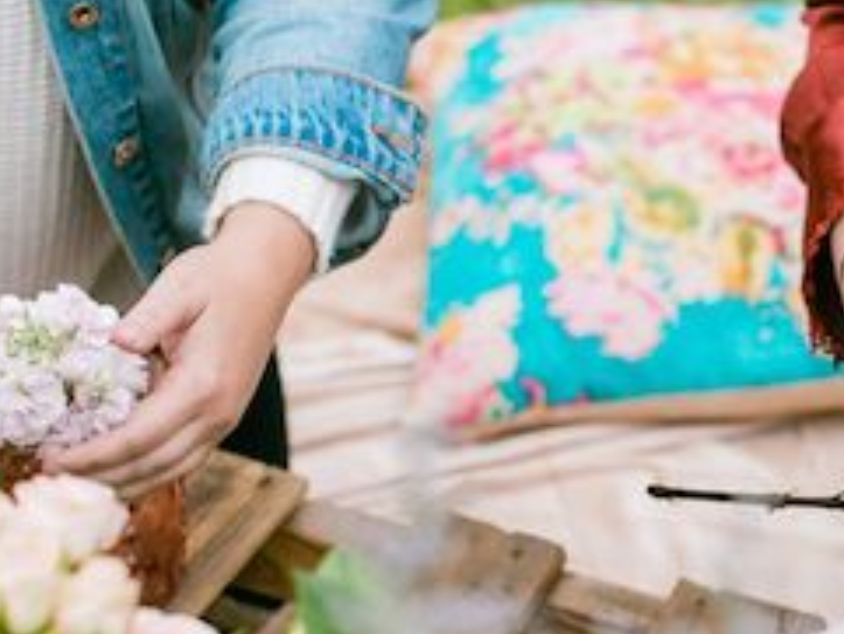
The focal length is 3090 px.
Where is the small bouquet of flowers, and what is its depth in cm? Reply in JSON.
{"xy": [36, 408], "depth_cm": 154.9}
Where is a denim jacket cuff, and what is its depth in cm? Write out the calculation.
Location: (320, 127)
Endpoints: (211, 113), (422, 145)
Size in the image = √((422 - 211)² + (145 - 113)²) = 213 px
Physical size ≈ 12.0 cm
Distance = focal length · physical size / size in the image = 3090 · 12.0 / 213 = 174.1 cm
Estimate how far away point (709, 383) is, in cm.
252.6
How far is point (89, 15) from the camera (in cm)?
176.0
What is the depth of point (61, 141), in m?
1.83
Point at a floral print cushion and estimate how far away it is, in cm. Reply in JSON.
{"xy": [639, 208], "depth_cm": 257.9}
